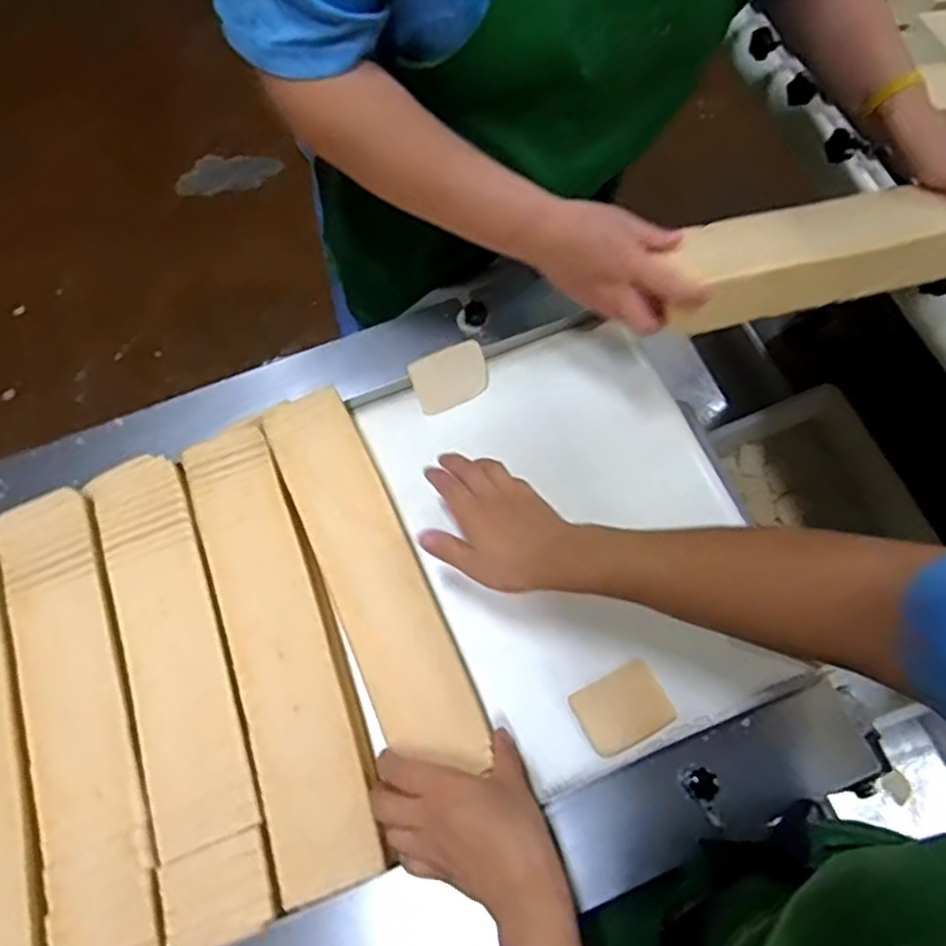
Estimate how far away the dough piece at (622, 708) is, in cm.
58.4
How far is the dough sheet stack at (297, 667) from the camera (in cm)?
58.6
